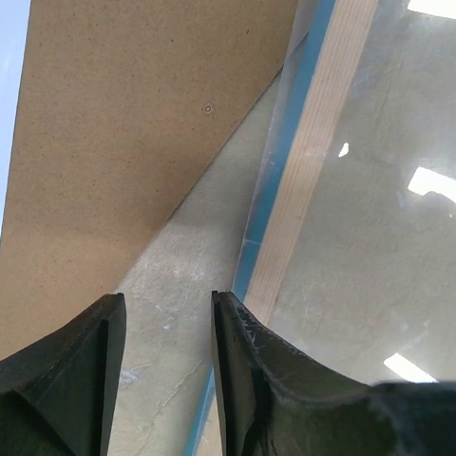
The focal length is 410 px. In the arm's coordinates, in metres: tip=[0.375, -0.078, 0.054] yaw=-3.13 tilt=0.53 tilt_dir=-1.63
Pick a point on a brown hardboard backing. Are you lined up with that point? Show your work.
Brown hardboard backing: pixel (149, 73)
Where the gripper would land: (169, 260)
Error right in the picture ~ -0.008 m
Error up in the picture ~ 0.079 m
Picture right, in the arm's axes = (cos(yaw), sin(yaw)) = (cos(-3.13), sin(-3.13)) = (-1.000, -0.012)
Picture up, in the arm's axes = (-sin(yaw), cos(yaw)) = (0.012, -1.000)
Move = error right * picture right + error up * picture up = -0.008 * (-1.000, -0.012) + 0.079 * (0.012, -1.000) = (0.009, -0.079) m
New position = tip + move = (0.375, -0.078) + (0.009, -0.079) = (0.384, -0.157) m
Length of the move = sqrt(0.009**2 + (-0.079)**2) = 0.080 m
Lined up (within 0.02 m)? 0.080 >= 0.02, so no
